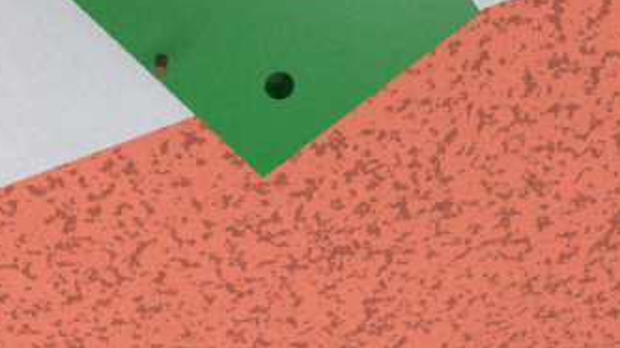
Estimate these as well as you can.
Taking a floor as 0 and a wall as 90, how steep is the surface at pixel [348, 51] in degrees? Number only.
0
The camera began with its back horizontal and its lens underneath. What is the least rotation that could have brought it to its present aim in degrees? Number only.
35
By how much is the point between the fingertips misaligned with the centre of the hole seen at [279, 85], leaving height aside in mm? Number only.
29
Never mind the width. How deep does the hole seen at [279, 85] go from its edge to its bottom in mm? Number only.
15
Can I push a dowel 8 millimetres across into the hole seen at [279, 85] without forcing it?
yes
